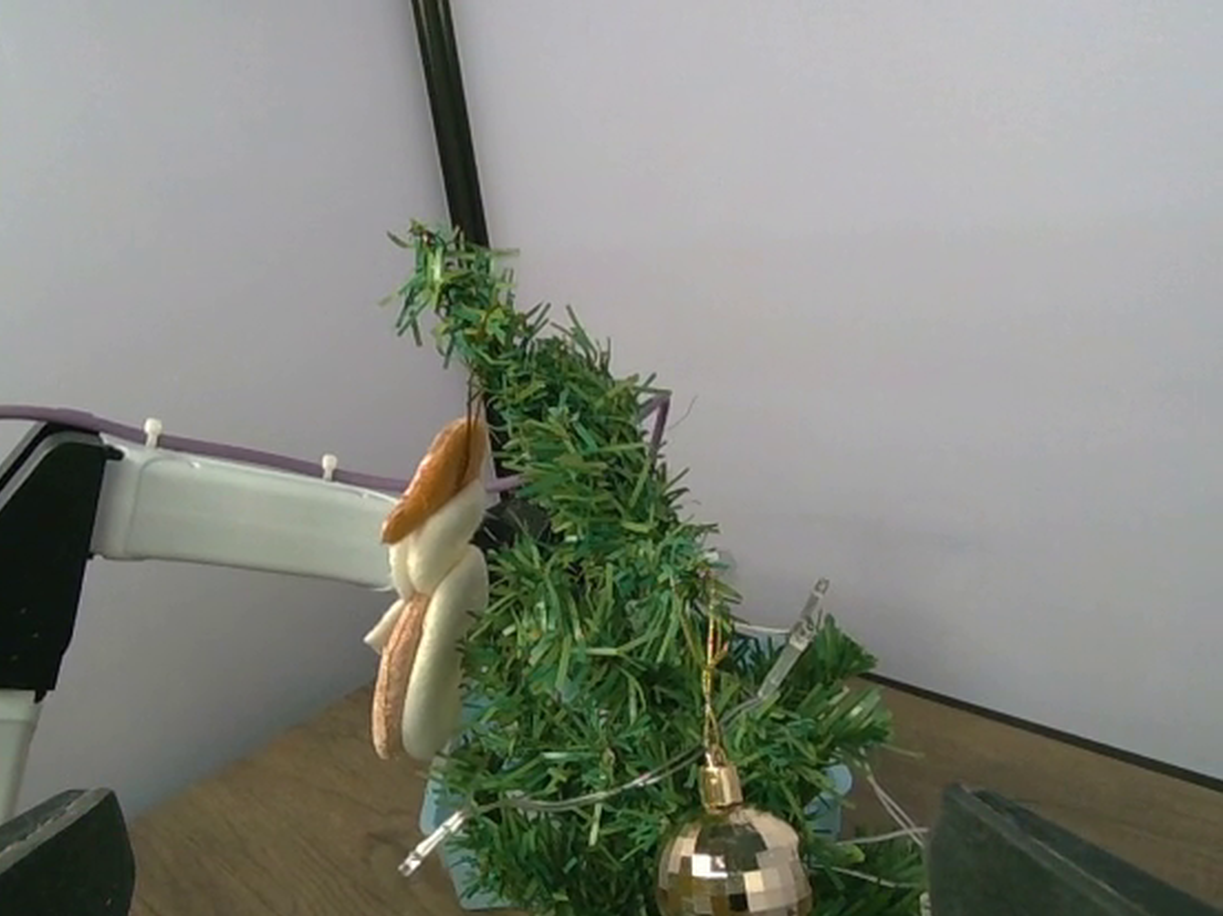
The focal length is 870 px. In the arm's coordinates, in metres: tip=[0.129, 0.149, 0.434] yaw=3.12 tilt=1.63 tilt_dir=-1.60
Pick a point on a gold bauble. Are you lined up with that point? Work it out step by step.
Gold bauble: at (733, 886)
Spot straight below the gripper: below the image
Offset right in the image ≈ 0.033 m
Offset up in the image ≈ 0.077 m
Image right, in the arm's axes = (cos(yaw), sin(yaw)) = (cos(3.12), sin(3.12)) = (-1.000, 0.022)
Image up, in the arm's axes = (-sin(yaw), cos(yaw)) = (-0.022, -1.000)
Move = offset right * image right + offset up * image up = 0.033 * (-1.000, 0.022) + 0.077 * (-0.022, -1.000) = (-0.035, -0.076) m
Goal = tip + move = (0.129, 0.149) + (-0.035, -0.076) = (0.094, 0.073) m
Distance to move = sqrt((-0.035)^2 + (-0.076)^2) = 0.084 m
Lined up (within 0.02 m)? 0.084 >= 0.02, so no
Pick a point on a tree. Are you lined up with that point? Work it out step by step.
Tree: at (587, 653)
Spot straight below the gripper: below the image
Offset right in the image ≈ 0.008 m
Offset up in the image ≈ 0.133 m
Image right, in the arm's axes = (cos(yaw), sin(yaw)) = (cos(3.12), sin(3.12)) = (-1.000, 0.022)
Image up, in the arm's axes = (-sin(yaw), cos(yaw)) = (-0.022, -1.000)
Move = offset right * image right + offset up * image up = 0.008 * (-1.000, 0.022) + 0.133 * (-0.022, -1.000) = (-0.011, -0.133) m
Goal = tip + move = (0.129, 0.149) + (-0.011, -0.133) = (0.118, 0.016) m
Distance to move = sqrt((-0.011)^2 + (-0.133)^2) = 0.133 m
Lined up (within 0.02 m)? 0.133 >= 0.02, so no
